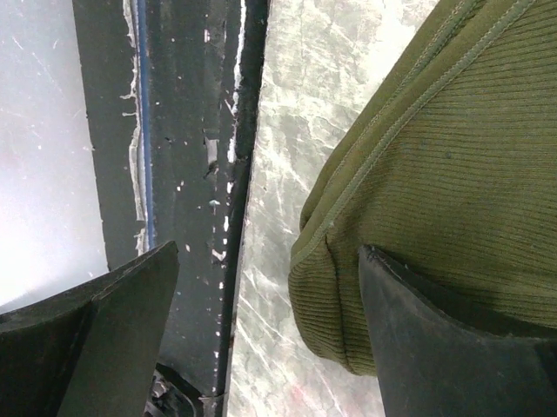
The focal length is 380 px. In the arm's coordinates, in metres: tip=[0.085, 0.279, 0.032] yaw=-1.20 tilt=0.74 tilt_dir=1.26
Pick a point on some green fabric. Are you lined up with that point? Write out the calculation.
Green fabric: pixel (479, 178)
Spot straight below the gripper: (297, 231)
Offset right in the picture ≈ 0.066 m
Offset up in the picture ≈ 0.040 m
Picture right, in the arm's axes = (cos(yaw), sin(yaw)) = (cos(-1.20), sin(-1.20)) = (0.362, -0.932)
Picture up, in the arm's axes = (-sin(yaw), cos(yaw)) = (0.932, 0.362)
Move = offset right × picture right + offset up × picture up = 0.066 × (0.362, -0.932) + 0.040 × (0.932, 0.362) = (0.061, -0.047) m
Goal = tip + move = (0.085, 0.279) + (0.061, -0.047) = (0.146, 0.232) m
Distance to move = √(0.061² + (-0.047)²) = 0.077 m
Lined up (within 0.02 m)? 0.077 ≥ 0.02, so no
